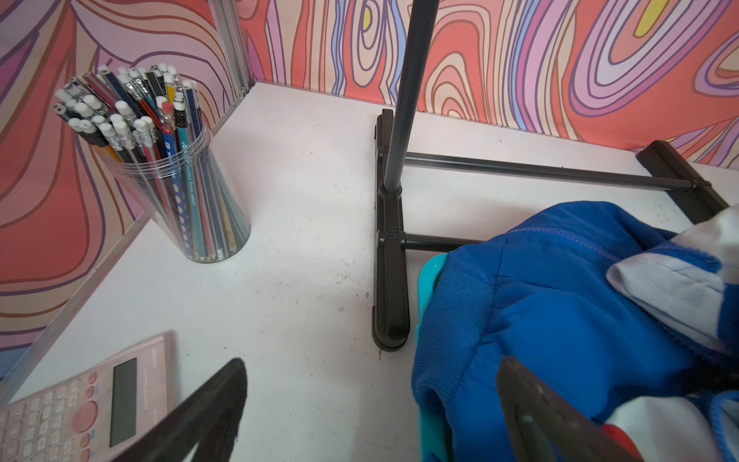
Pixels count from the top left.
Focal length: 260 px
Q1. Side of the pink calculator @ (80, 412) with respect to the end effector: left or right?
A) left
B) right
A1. A)

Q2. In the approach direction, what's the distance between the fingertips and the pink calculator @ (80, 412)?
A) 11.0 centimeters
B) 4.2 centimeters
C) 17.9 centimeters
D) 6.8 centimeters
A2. D)

